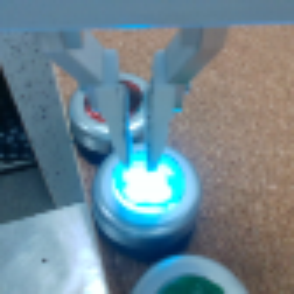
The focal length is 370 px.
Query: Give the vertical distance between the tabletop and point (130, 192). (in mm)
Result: 43 mm
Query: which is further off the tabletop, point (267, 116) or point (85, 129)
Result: Point (85, 129)
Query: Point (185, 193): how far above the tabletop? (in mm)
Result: 37 mm
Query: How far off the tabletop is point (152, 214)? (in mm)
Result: 39 mm
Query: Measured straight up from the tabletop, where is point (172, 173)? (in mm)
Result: 41 mm
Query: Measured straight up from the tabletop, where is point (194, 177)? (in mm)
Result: 36 mm
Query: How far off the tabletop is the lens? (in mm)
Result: 229 mm
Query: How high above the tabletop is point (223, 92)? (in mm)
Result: 0 mm
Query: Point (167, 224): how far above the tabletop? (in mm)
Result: 35 mm
